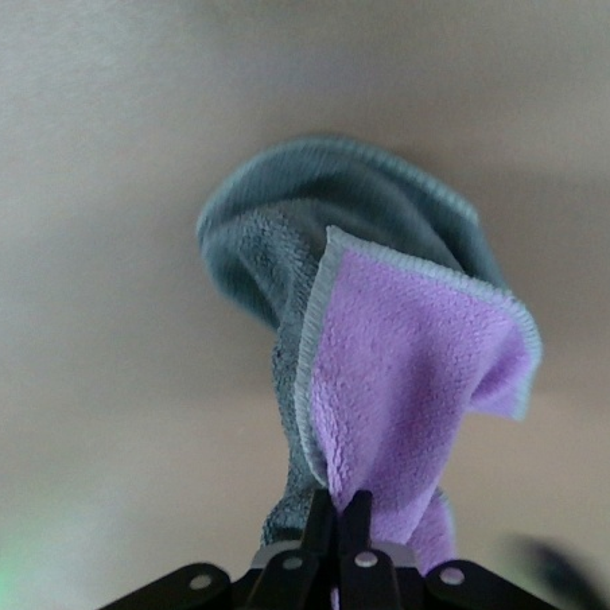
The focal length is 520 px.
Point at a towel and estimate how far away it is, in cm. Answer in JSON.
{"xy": [337, 241], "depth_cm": 16.4}
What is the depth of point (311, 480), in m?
0.165
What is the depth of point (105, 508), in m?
0.431
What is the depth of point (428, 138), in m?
0.202
